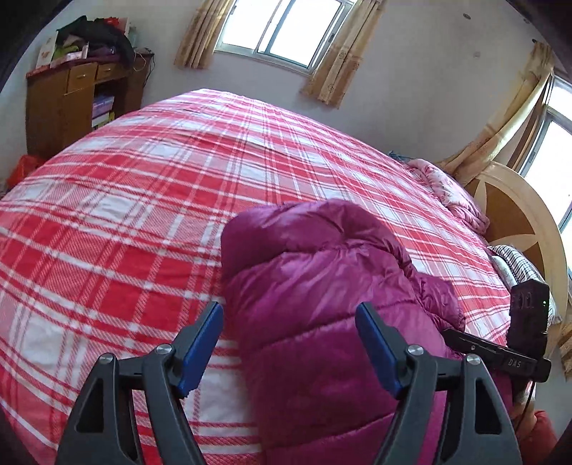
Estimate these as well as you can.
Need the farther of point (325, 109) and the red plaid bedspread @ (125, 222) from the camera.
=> Point (325, 109)
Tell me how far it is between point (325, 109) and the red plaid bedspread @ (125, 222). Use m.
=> Around 2.229 meters
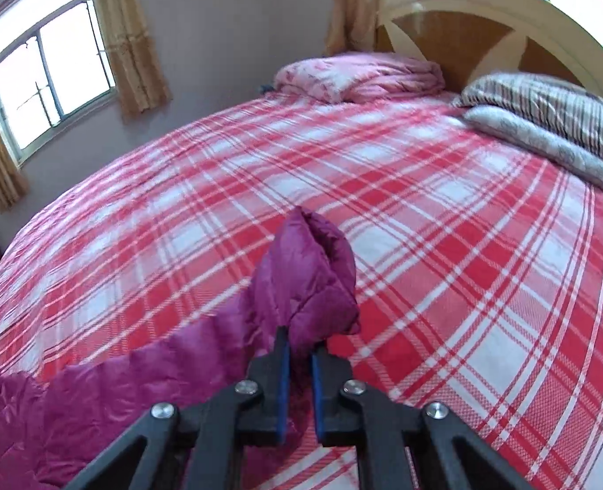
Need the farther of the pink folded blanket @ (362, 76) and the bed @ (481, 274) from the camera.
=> The pink folded blanket
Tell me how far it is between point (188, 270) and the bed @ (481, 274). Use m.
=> Around 0.295 meters
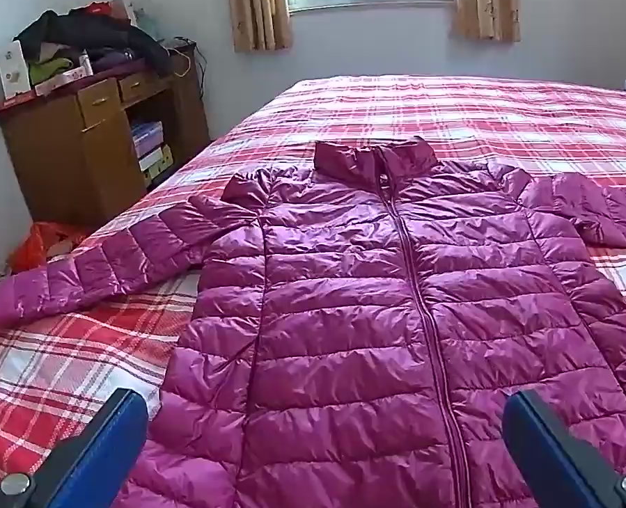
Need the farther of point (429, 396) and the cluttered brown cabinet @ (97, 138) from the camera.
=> The cluttered brown cabinet @ (97, 138)
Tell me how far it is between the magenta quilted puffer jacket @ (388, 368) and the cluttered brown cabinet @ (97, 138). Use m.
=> Around 1.850 meters
